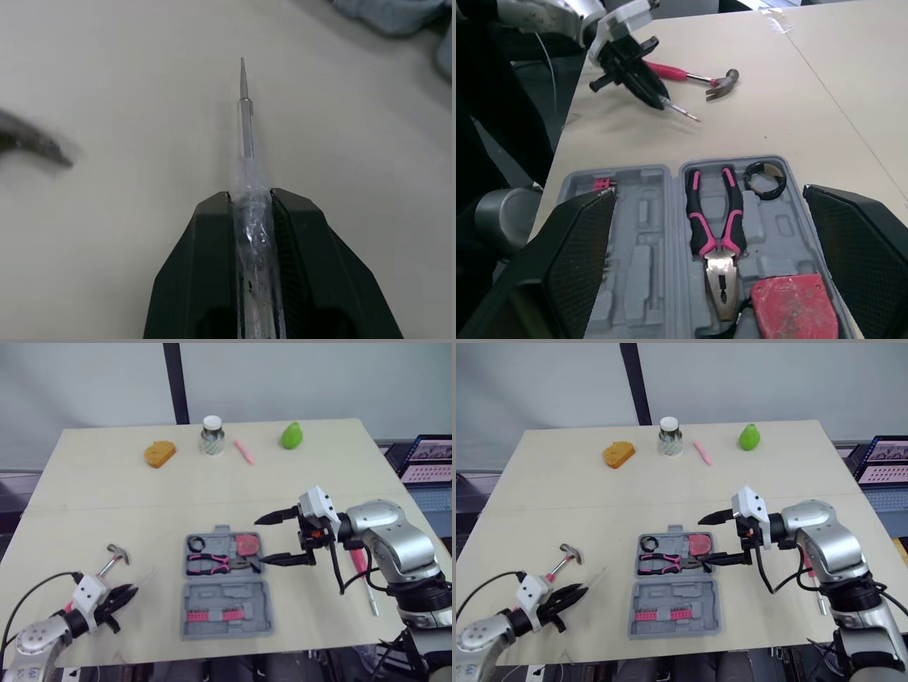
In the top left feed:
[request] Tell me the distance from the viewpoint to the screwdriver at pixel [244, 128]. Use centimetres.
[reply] Roughly 12.4 centimetres
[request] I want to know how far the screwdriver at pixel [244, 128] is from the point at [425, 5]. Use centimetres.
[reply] Roughly 9.2 centimetres
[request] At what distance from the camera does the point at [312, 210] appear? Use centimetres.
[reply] Roughly 7.7 centimetres
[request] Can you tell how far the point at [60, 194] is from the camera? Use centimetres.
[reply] Roughly 11.7 centimetres
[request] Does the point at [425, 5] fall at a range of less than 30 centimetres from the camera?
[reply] Yes
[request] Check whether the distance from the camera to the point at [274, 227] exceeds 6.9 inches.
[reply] No
